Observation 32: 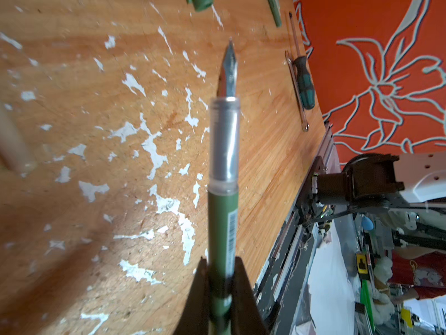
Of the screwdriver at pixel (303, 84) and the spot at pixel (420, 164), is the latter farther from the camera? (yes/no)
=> No.
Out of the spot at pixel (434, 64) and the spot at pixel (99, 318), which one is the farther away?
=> The spot at pixel (434, 64).
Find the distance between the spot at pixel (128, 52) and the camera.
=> 14.3 centimeters.
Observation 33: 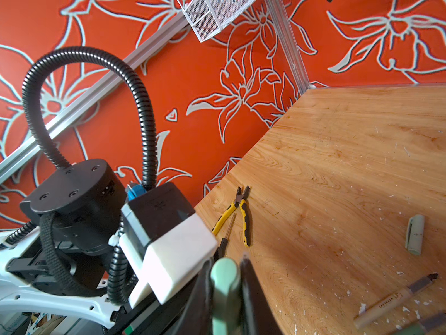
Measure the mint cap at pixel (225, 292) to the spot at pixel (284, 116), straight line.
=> 70.6 centimeters.
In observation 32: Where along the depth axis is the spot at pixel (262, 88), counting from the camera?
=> 30.6 centimeters.
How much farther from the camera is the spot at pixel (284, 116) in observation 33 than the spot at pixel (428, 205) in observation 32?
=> 39.8 centimeters.
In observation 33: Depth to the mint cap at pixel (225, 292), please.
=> 7.1 centimeters.
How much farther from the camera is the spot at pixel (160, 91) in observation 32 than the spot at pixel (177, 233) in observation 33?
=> 6.7 centimeters.
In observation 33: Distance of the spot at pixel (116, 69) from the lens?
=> 11.3 centimeters.
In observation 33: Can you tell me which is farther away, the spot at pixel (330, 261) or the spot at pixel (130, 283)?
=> The spot at pixel (330, 261).
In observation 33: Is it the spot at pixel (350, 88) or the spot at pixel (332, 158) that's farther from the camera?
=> The spot at pixel (350, 88).
